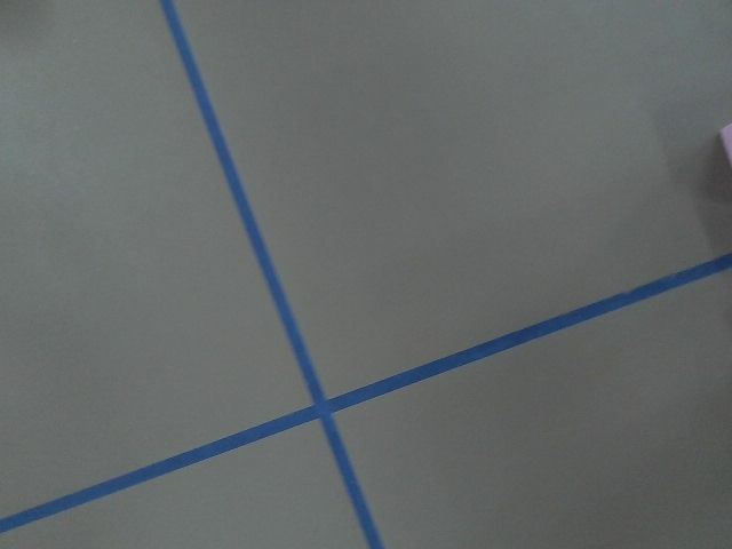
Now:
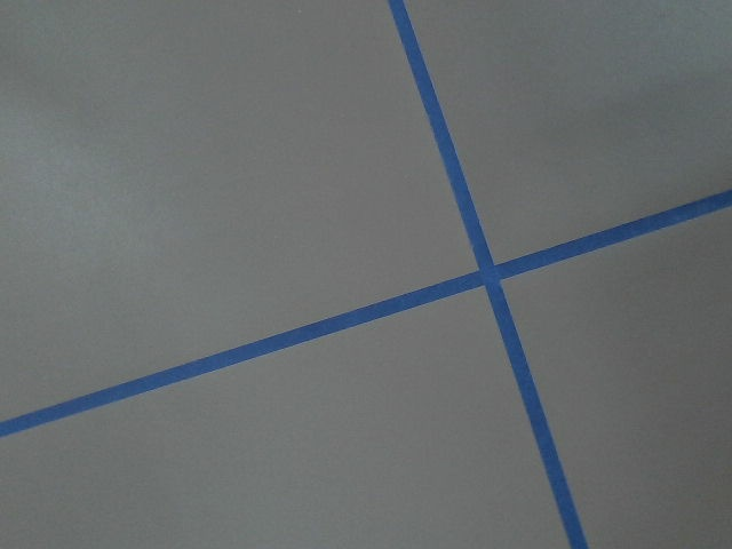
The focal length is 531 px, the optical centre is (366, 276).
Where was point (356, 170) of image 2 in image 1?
[204, 320]
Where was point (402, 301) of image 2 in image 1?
[248, 435]
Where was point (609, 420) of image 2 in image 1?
[425, 531]
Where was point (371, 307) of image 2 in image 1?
[222, 441]
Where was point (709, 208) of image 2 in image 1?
[504, 344]
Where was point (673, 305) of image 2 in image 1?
[475, 430]
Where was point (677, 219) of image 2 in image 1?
[477, 354]
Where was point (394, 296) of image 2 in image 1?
[241, 431]
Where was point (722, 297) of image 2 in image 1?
[516, 422]
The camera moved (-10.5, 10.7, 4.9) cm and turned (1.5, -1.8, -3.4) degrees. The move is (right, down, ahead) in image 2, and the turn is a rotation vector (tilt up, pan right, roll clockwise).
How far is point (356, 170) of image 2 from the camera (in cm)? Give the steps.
In image 1: (204, 320)
Lens distortion: small
Corrected for the turn = (204, 320) rotated by (-1.5, 1.8, 3.4) degrees = (219, 324)
Parallax in y = 324 − 170 = 154 px
Pixels from centre = 324 − 276 = 48 px
Depth = (focal length × move down − pixels from centre × move ahead) ÷ parallax = (531 × 10.7 − 48 × 4.9) ÷ 154 = (5681.7 − 235.2) ÷ 154 = 5446.5 ÷ 154 = 35.4 cm
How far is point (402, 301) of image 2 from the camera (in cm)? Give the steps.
In image 1: (248, 435)
Lens distortion: small
Corrected for the turn = (248, 435) rotated by (-1.5, 1.8, 3.4) degrees = (255, 442)
Parallax in x = 255 − 402 = -147 px
Pixels from centre = 255 − 366 = -111 px
Depth = (focal length × move right − pixels from centre × move ahead) ÷ parallax = (531 × (-10.5) − (-111) × 4.9) ÷ (-147) = (-5575.5 − (-543.9)) ÷ (-147) = -5031.6 ÷ (-147) = 34.2 cm
